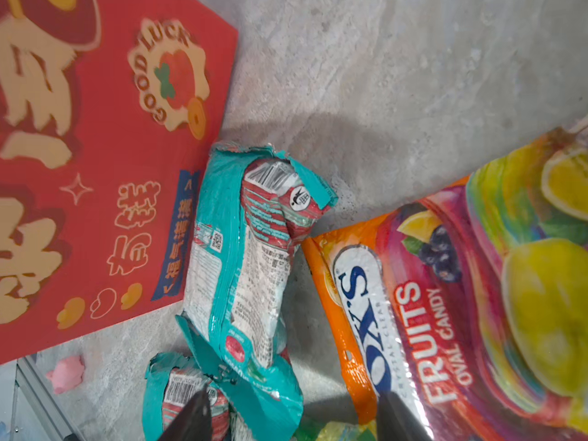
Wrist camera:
Query: How far from point (180, 184) is the orange packet near (543, 314) (centimetres)?
Result: 21.3cm
Query: The orange packet near (543, 314) is less than 5cm from camera, true? Reply YES or NO.
Result: NO
Query: Calculate the distance from point (230, 322) to point (551, 88). Report lengths in centimetres.
Result: 19.8cm
Query: Point (481, 67) is how far from the camera (centimetres)?
Result: 15.1cm
Query: Depth reading at point (274, 392) (centimetres)?
Result: 17.0cm
Query: Distance from point (443, 396) to point (537, 344) (centimetres)?
Result: 3.8cm
Query: What's the z-distance of point (537, 344) from the camera (centimetres)?
Result: 10.2cm
